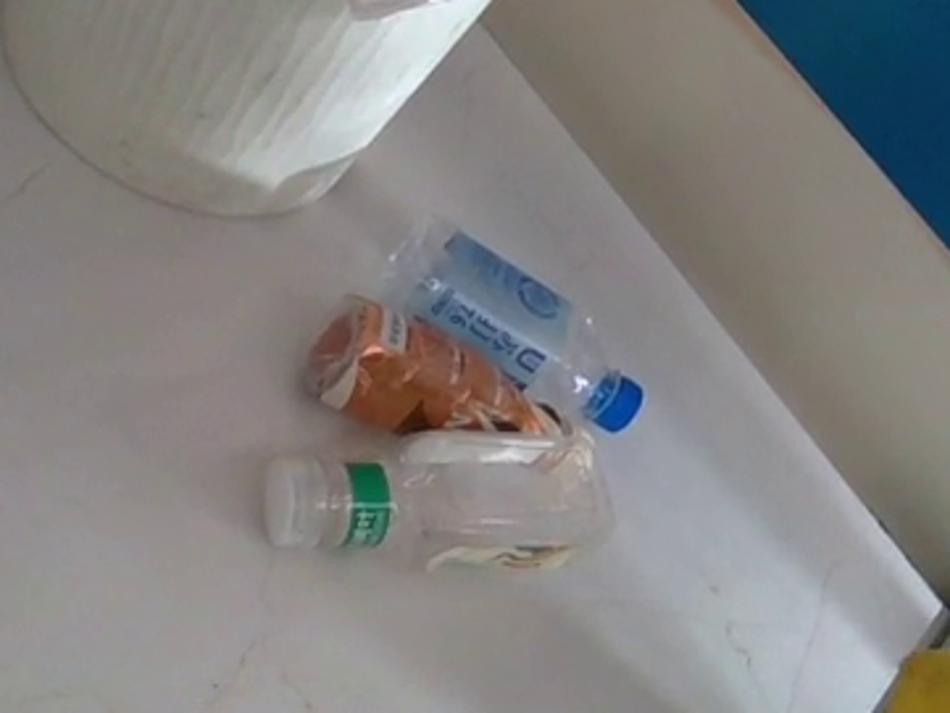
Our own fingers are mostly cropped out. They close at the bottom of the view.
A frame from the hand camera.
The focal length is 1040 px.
Question: Does the TCP fall short of the white-capped bottle @ (488, 498) after 20 centimetres along its heading?
A: No
B: Yes
Answer: B

Question: Give the lateral move that would center the gripper on the white-capped bottle @ (488, 498).
A: right 5.7 centimetres
B: left 5.7 centimetres
Answer: A

